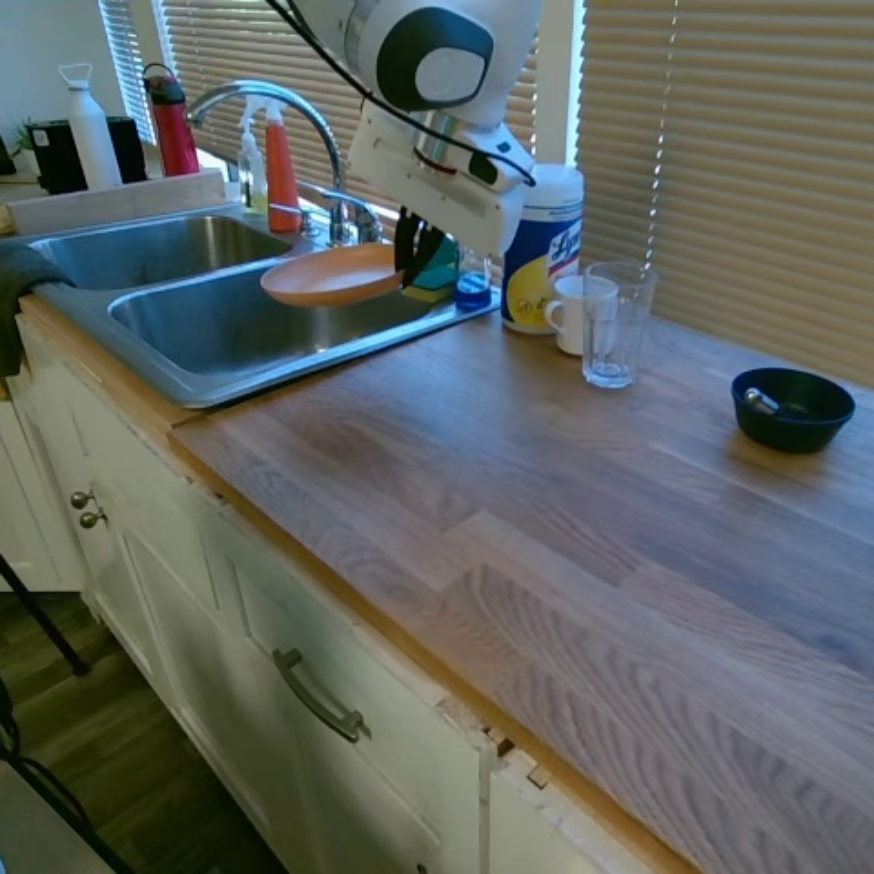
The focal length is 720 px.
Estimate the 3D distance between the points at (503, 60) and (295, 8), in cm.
18.4
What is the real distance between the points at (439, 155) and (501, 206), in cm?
7.6
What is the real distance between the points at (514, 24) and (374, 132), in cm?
19.2
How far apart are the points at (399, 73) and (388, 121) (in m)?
0.162
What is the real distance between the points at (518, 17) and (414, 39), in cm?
11.0
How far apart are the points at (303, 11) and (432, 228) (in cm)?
23.2
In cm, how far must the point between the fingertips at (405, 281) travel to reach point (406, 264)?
2.6
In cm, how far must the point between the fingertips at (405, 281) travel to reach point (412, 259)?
4.0
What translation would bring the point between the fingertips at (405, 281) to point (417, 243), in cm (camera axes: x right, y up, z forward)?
2.0, 3.1, -4.9
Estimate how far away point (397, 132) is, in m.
0.721
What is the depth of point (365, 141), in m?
0.745
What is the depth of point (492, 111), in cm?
66.4
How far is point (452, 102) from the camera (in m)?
0.604
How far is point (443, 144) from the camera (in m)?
0.677
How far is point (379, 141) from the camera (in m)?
0.740
